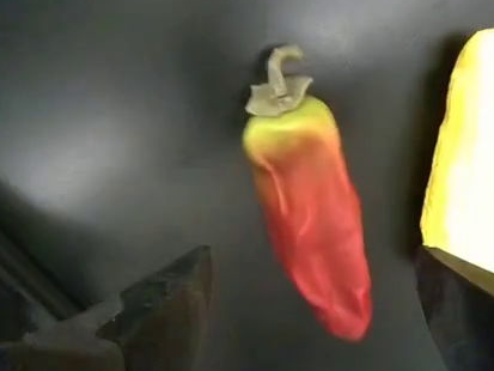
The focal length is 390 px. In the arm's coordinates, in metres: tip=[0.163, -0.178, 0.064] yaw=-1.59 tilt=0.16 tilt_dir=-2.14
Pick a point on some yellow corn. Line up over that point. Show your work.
Yellow corn: at (481, 172)
Where the gripper would land: (292, 198)
Gap right in the image ≈ 0.075 m
Gap up in the image ≈ 0.007 m
Image right, in the arm's axes = (cos(yaw), sin(yaw)) = (cos(-1.59), sin(-1.59)) = (-0.019, -1.000)
Image up, in the arm's axes = (-sin(yaw), cos(yaw)) = (1.000, -0.019)
Move = gap right × image right + gap up × image up = 0.075 × (-0.019, -1.000) + 0.007 × (1.000, -0.019) = (0.006, -0.075) m
Goal = tip + move = (0.163, -0.178) + (0.006, -0.075) = (0.169, -0.253) m
Length of the move = √(0.006² + (-0.075)²) = 0.075 m
Already lined up (within 0.02 m)? 0.075 ≥ 0.02, so no
